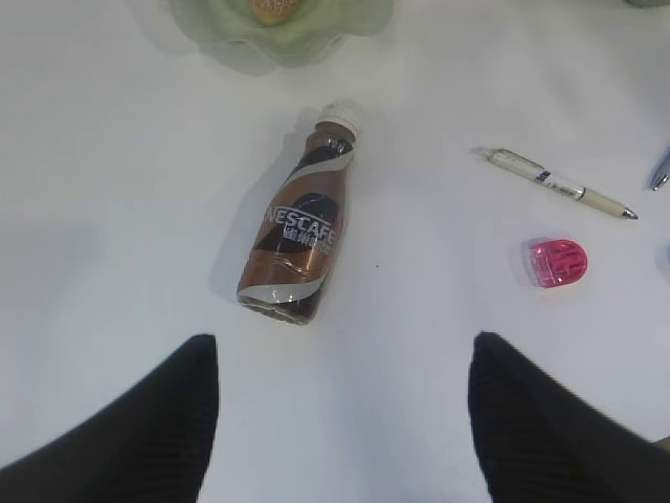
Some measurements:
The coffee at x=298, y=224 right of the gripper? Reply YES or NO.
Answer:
NO.
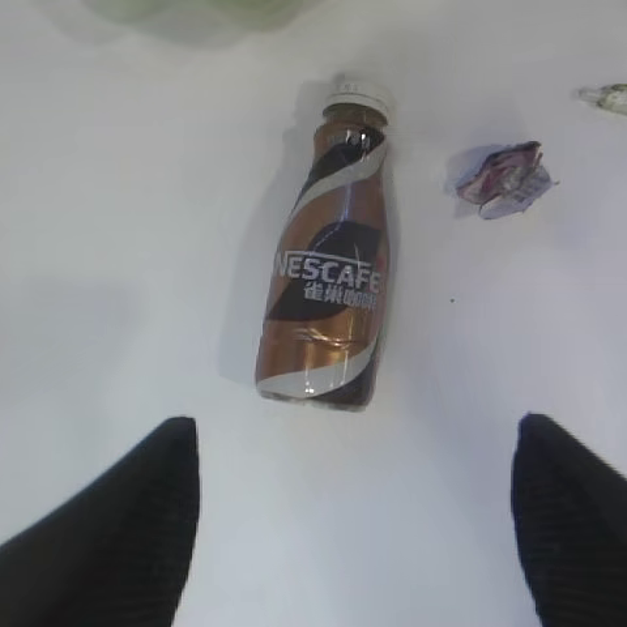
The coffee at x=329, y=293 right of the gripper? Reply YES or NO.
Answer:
NO.
